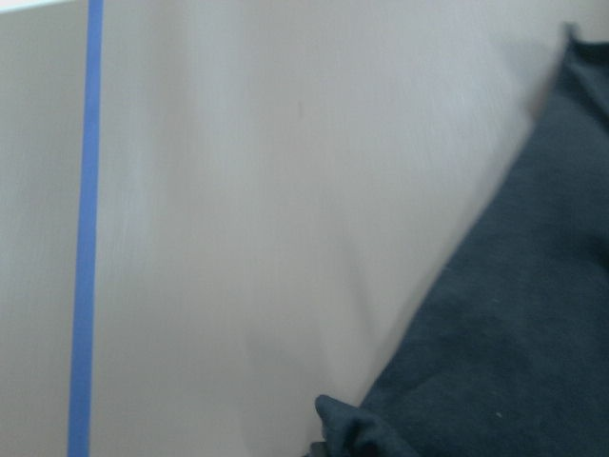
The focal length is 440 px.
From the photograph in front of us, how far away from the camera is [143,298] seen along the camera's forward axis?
21.8 centimetres

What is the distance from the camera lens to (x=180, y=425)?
197 mm

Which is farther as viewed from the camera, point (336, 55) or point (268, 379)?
point (336, 55)

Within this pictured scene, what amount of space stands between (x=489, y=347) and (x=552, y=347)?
0.085ft

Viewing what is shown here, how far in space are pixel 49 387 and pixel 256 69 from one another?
0.652ft

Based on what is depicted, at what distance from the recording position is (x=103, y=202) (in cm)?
23.8

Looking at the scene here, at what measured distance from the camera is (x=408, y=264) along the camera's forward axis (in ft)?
0.703

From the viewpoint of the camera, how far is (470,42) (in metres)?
0.257

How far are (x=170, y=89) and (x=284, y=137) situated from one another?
0.077m

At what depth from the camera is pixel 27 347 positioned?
0.214m

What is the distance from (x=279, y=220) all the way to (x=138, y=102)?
0.373ft

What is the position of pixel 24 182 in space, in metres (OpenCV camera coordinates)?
(-0.156, -0.027, 0.246)

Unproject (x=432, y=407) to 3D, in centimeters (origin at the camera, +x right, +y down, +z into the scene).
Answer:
(5.4, 7.4, 18.6)

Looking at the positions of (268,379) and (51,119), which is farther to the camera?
(51,119)

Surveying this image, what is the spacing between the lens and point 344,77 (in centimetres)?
25.5

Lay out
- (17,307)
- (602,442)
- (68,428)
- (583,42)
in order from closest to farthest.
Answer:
1. (602,442)
2. (68,428)
3. (17,307)
4. (583,42)

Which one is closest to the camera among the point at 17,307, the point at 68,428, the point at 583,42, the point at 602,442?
the point at 602,442

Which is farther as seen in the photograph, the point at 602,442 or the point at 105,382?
the point at 105,382

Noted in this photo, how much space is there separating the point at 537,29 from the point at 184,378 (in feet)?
0.888

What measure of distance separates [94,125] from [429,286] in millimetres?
205

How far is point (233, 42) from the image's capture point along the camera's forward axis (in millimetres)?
269

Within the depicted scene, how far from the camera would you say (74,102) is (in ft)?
0.859

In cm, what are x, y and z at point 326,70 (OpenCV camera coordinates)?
(1.3, -9.3, 25.8)
